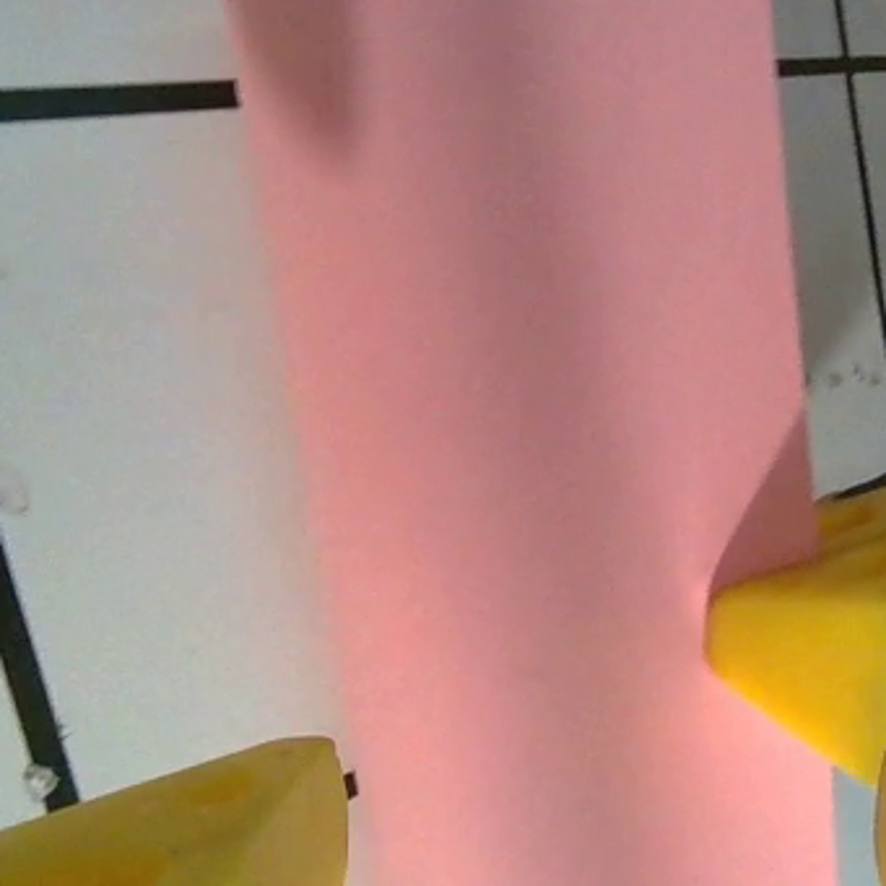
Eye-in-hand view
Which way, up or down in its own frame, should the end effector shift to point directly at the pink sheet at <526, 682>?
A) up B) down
B
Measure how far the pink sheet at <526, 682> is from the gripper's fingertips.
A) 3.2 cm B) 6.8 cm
B
